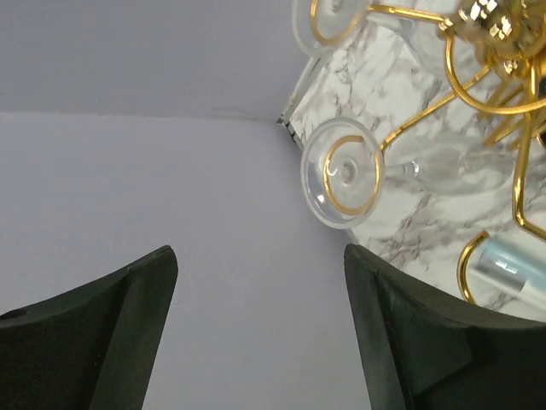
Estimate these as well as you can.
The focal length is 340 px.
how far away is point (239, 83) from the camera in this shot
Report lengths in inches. It's 25.2 inches away.
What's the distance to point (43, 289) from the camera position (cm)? Point (43, 289) sits about 37.8 centimetres away.
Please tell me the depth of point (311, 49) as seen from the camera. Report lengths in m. Its depth is about 0.223 metres.
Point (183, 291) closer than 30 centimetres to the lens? nope
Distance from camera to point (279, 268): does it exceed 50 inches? nope
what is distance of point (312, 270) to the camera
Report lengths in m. Maybe 0.570 metres.
